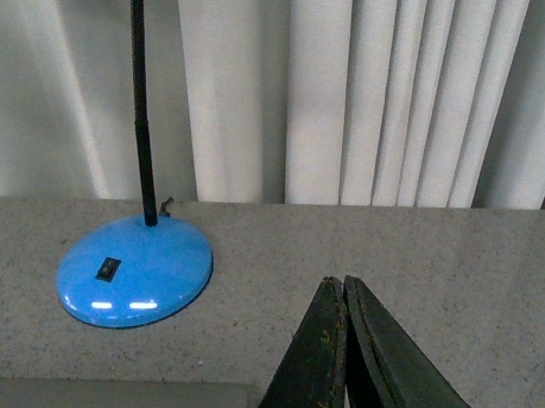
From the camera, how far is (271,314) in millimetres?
406

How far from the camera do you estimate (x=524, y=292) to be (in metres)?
0.42

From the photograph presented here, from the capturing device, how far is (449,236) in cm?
49.0

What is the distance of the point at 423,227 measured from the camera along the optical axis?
0.50 meters

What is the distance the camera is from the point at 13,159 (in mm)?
553

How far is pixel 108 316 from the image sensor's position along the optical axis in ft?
1.29

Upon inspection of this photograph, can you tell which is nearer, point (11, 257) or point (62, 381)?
point (62, 381)

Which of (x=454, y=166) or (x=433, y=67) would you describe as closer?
(x=433, y=67)

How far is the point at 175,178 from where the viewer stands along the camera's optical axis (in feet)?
1.81

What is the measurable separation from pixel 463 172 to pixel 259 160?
224 millimetres

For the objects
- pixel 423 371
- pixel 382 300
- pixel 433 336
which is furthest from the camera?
pixel 382 300

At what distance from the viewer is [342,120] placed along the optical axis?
0.47 m

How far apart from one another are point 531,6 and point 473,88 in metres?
0.10

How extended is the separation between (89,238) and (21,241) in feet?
0.27

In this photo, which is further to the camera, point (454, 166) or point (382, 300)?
point (454, 166)

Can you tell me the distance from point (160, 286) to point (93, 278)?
0.06m

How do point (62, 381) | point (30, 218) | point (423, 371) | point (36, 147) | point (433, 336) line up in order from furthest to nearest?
1. point (36, 147)
2. point (30, 218)
3. point (433, 336)
4. point (62, 381)
5. point (423, 371)

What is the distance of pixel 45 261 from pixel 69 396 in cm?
16.8

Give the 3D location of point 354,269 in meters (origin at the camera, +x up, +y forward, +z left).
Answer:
(-0.062, 0.450, -0.078)

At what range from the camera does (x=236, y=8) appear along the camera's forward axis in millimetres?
411

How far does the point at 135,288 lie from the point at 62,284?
0.07 metres

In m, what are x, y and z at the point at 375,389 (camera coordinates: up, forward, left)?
(-0.029, 0.074, -0.016)

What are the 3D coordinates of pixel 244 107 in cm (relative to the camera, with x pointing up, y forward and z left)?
(9.8, 47.5, 2.8)
